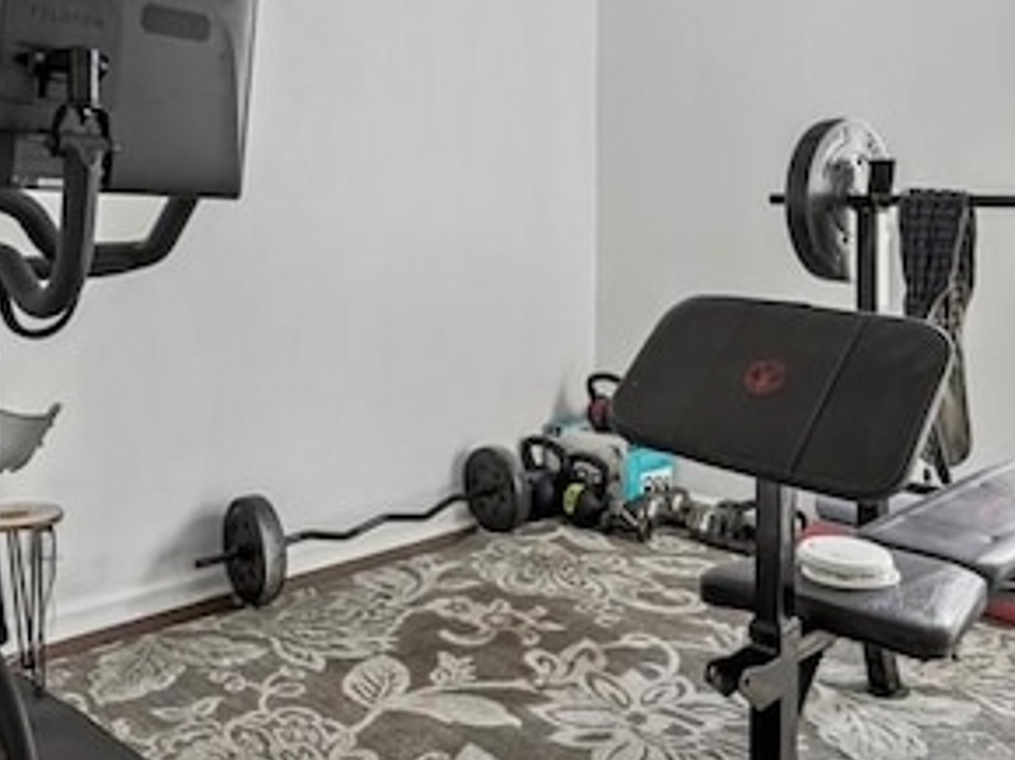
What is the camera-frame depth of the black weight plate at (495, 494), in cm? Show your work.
Opposite edges: (495, 445), (495, 533)
Physical size across the line of sight ≈ 29.4 cm
Size in the image = 533 - 445 = 88 px
Focal length ≈ 1150 px
Depth = focal length × physical size / size in the image = 1150 × 29.4 / 88 = 384.2 cm
